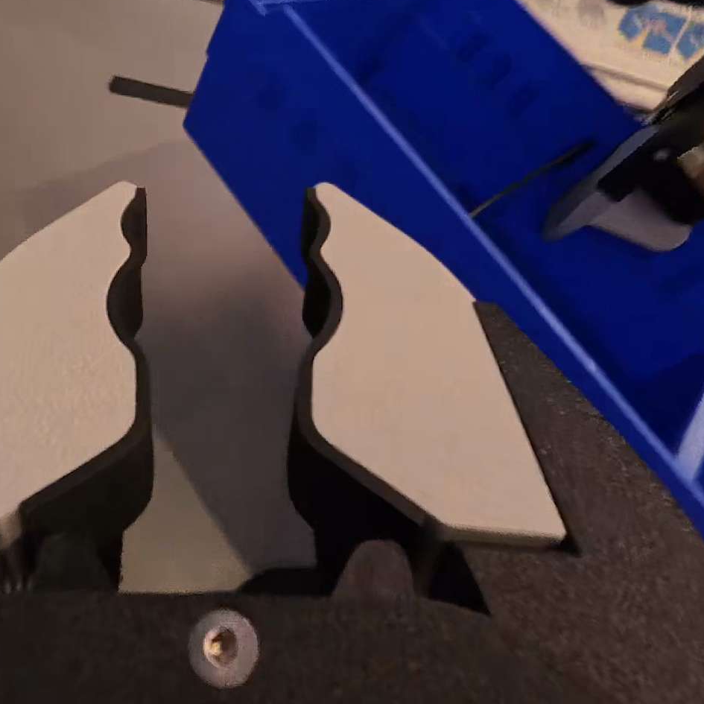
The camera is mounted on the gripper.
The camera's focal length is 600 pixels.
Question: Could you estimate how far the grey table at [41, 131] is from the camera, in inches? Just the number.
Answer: 17.1

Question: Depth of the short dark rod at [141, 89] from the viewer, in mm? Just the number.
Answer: 503

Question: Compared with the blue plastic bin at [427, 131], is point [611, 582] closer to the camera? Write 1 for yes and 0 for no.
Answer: 1

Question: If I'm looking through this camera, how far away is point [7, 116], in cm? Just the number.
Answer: 42.6

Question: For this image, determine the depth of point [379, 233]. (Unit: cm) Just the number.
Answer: 11.2

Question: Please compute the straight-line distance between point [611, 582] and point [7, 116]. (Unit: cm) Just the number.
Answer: 51.8

